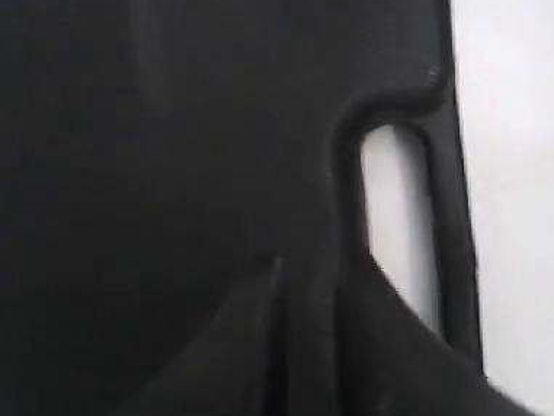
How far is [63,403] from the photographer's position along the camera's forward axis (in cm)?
7.5

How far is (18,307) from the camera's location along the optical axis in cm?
26.4

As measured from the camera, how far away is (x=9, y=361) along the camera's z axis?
266mm

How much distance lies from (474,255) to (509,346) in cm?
20.5

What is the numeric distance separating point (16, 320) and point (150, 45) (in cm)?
10.9

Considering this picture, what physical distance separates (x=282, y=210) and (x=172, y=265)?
0.04m

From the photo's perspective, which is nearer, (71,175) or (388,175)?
(71,175)

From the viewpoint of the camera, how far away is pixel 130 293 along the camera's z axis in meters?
0.26

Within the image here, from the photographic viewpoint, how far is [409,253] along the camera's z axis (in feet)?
1.00

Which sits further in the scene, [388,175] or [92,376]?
[388,175]

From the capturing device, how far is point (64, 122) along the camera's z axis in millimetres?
254

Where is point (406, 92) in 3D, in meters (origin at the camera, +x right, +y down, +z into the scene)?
(0.044, -0.040, 0.242)

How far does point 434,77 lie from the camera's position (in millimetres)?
240

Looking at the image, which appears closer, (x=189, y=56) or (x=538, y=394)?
(x=538, y=394)

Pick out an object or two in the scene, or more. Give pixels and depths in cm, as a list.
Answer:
- case (128, 90): 25.0 cm

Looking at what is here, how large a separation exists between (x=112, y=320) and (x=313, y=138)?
95 millimetres

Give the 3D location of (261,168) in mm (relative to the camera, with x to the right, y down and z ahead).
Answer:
(-6, -14, 248)

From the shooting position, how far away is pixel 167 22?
24.6cm
